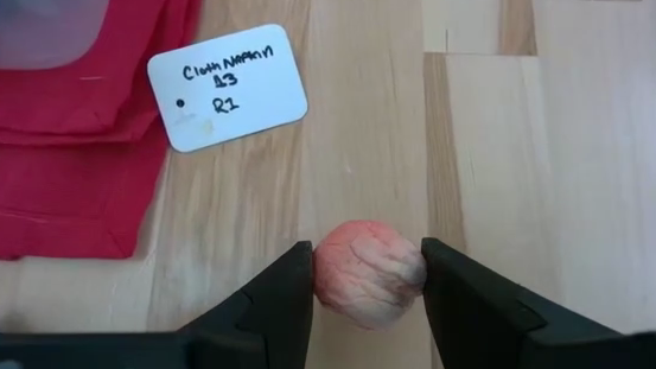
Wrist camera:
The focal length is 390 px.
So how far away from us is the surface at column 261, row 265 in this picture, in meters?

0.126 meters

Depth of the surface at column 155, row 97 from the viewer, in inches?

5.3 inches

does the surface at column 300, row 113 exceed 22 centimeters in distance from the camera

no

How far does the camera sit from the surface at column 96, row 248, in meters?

0.124 meters

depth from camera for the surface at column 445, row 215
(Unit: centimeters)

13.0 centimeters

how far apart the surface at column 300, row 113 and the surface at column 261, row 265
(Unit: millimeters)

55 millimeters

